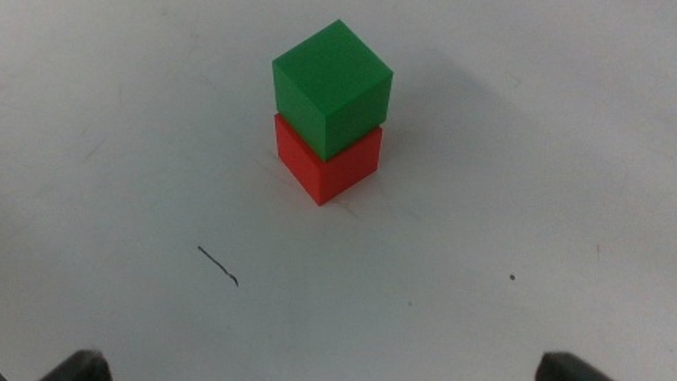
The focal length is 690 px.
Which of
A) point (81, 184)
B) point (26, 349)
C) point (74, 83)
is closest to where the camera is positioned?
point (26, 349)

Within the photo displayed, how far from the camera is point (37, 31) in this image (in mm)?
529

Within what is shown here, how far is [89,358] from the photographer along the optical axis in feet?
0.35

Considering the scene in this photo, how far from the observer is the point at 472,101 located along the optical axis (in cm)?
51.2

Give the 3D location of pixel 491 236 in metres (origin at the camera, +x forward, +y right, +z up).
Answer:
(0.460, 0.099, -0.030)

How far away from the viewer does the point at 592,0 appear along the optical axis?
1.850 feet

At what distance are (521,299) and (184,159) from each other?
0.794 ft

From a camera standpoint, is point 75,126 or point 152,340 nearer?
point 152,340

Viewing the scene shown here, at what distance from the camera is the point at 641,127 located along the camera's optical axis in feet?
1.67

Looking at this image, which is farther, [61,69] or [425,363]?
[61,69]

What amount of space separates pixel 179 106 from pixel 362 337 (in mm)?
215

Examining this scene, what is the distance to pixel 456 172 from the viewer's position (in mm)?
483

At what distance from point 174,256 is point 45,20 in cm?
23.5

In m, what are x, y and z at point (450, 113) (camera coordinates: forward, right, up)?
(0.506, 0.079, 0.054)

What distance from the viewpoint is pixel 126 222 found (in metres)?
0.45

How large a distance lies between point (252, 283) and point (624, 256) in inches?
9.33

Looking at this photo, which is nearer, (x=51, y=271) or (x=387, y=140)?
(x=51, y=271)

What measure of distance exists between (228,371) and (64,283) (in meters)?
0.12

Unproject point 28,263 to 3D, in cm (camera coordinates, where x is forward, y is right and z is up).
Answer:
(43.6, -20.3, -4.8)

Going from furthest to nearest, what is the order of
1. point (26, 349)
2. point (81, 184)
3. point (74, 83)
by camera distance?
point (74, 83), point (81, 184), point (26, 349)

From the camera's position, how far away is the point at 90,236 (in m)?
0.45

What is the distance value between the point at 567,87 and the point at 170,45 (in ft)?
0.97

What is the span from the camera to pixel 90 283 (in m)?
0.43
